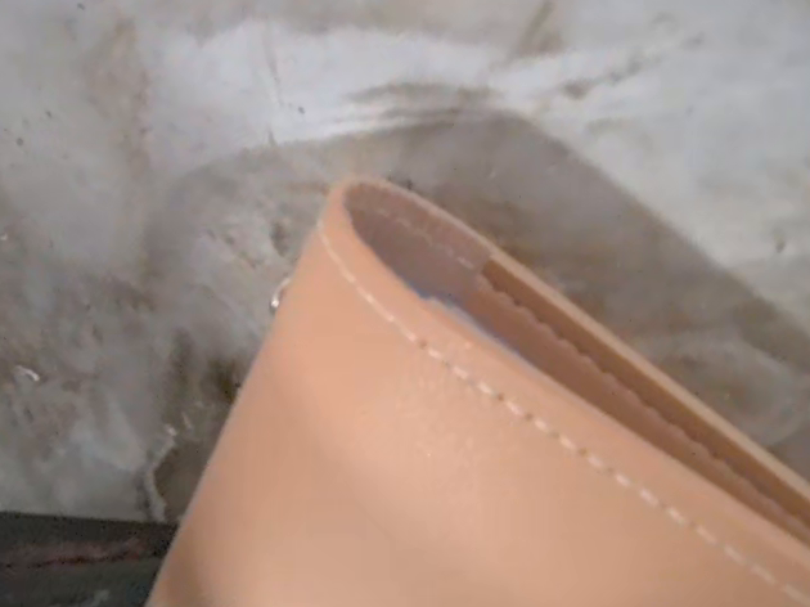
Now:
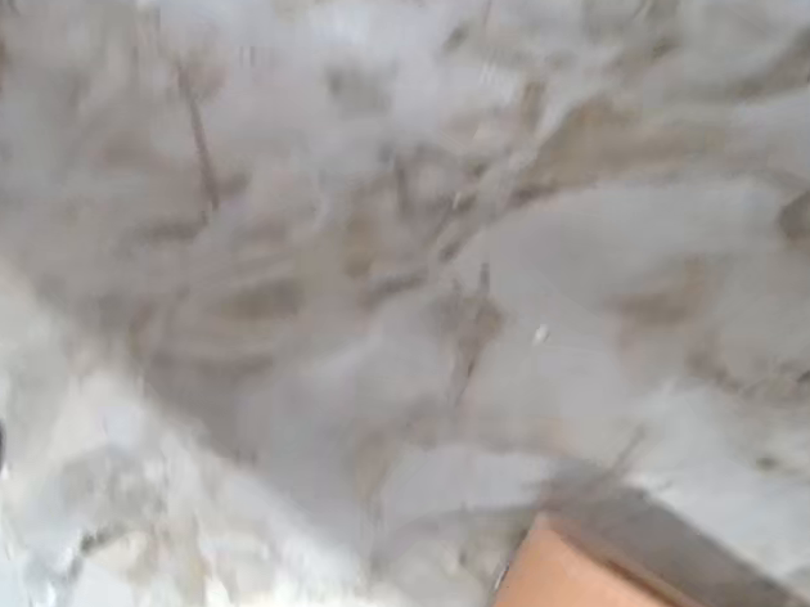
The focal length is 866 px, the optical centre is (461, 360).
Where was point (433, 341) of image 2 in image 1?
out of view
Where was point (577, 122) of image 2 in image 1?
out of view
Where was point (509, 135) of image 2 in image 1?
out of view
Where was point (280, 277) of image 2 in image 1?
out of view
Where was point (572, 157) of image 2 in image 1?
out of view
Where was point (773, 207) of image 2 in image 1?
out of view
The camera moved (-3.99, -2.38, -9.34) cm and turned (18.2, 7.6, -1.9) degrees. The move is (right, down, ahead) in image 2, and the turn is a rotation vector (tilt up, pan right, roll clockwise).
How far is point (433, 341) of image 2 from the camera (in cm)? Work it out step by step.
In image 1: out of view, so can't triangulate
Depth by eye ≈ 20.7 cm
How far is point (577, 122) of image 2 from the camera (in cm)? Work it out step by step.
In image 1: out of view, so can't triangulate
Depth by eye ≈ 19.9 cm
